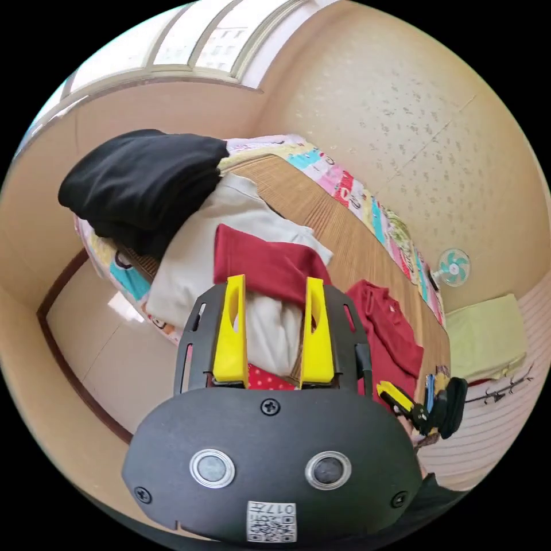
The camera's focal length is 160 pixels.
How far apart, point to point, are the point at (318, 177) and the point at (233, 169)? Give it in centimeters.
61.1cm.
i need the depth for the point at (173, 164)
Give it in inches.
7.6in.
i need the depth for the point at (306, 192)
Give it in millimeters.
739mm.
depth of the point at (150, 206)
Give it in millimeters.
185mm.
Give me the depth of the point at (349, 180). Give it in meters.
1.235m.
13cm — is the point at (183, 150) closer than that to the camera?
No.
